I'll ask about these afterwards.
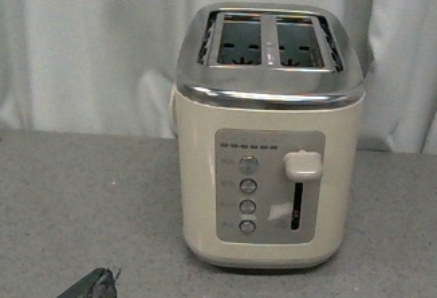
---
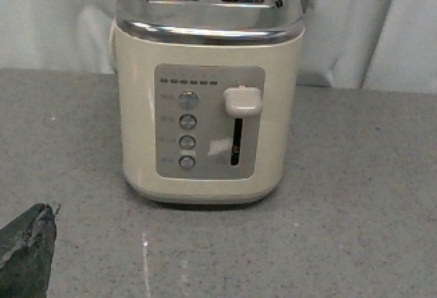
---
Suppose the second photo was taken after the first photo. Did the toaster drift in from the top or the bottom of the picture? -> The bottom.
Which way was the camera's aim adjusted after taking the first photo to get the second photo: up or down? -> Down.
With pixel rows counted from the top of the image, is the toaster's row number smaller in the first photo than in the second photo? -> No.
